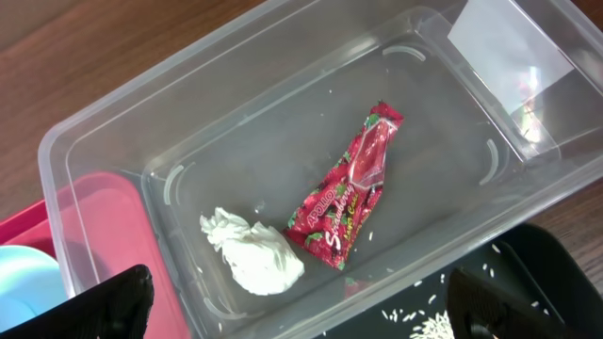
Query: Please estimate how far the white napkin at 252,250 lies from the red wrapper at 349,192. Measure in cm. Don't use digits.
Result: nine centimetres
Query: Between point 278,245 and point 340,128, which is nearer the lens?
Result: point 278,245
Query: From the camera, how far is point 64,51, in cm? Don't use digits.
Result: thirty-five centimetres
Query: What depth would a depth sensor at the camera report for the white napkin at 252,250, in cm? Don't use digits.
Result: twenty-one centimetres
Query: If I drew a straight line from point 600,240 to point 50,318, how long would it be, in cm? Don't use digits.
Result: thirty-two centimetres
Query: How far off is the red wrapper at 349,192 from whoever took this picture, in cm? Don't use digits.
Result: twenty-four centimetres
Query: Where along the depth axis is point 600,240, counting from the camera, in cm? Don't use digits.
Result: twenty-three centimetres
